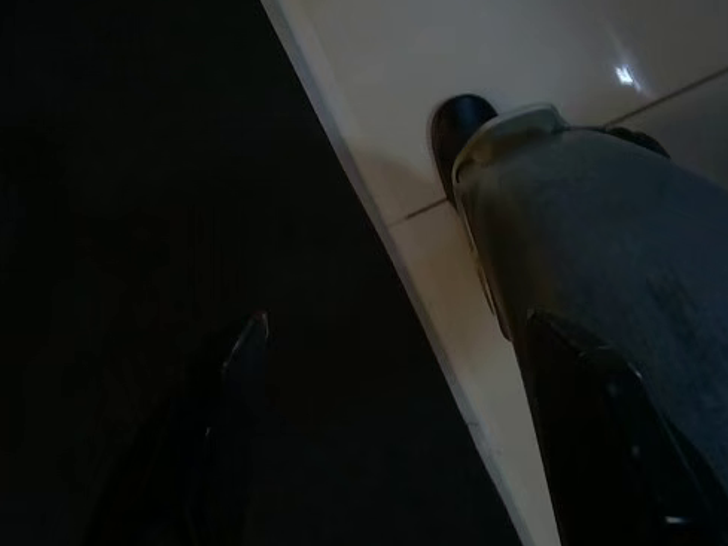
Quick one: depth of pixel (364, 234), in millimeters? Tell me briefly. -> It's 580 mm away.
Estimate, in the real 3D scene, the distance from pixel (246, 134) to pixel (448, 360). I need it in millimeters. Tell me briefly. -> My estimate is 293 mm.
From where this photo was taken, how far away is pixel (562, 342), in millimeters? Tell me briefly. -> The depth is 96 mm.
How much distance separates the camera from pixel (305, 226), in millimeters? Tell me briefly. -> Close to 580 mm.
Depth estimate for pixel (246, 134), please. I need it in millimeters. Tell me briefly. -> It's roughly 568 mm from the lens.
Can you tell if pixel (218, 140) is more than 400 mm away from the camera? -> yep
